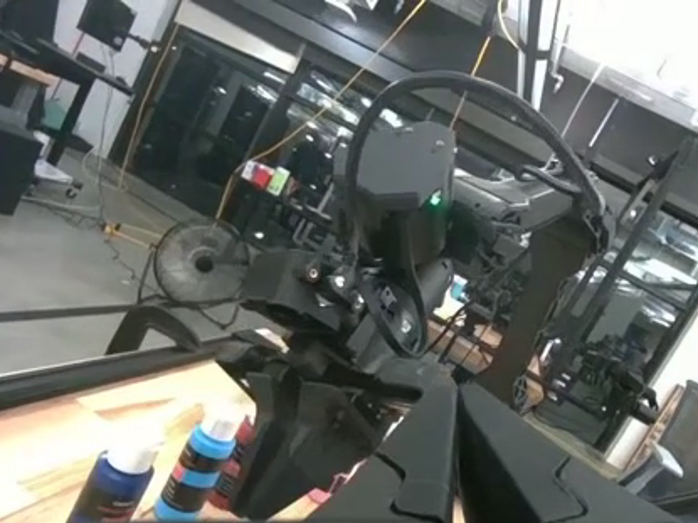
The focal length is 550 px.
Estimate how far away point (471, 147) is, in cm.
369.2
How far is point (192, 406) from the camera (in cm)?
59.1
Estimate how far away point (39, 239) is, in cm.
310.0
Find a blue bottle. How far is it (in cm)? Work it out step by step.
Position in the image: (211, 446)
Edge pixels: (181, 457), (218, 477)
Apparent size = sqrt((218 - 181)^2 + (477 - 457)^2) = 42 px
Real size ≈ 3.0 cm
Depth = focal length * real size / apparent size = 550 * 3.0 / 42 = 39.3 cm
